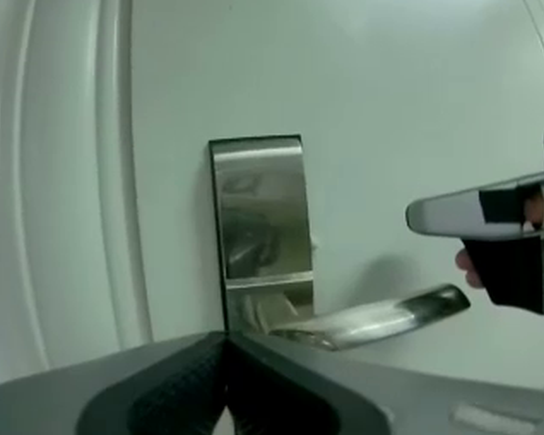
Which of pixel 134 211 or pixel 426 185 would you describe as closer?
pixel 134 211

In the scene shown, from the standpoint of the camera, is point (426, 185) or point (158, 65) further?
point (426, 185)

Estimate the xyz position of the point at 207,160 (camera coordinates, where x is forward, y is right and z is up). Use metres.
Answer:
(0.175, -0.045, 0.041)

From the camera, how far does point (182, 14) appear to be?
16.5 centimetres

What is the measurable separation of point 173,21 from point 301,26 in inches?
4.09

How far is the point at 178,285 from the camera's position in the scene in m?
0.18

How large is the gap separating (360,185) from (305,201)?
50 millimetres

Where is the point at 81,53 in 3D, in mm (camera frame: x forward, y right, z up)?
(147, -145, 130)

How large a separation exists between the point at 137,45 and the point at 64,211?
0.460ft

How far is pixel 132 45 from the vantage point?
159 mm

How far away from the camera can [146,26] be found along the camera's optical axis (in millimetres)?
160

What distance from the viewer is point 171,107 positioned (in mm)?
168

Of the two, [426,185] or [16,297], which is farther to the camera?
[426,185]

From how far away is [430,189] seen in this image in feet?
0.69

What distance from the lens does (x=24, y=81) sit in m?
0.13

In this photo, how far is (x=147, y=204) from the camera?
16.9 centimetres

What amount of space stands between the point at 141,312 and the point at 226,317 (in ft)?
0.22
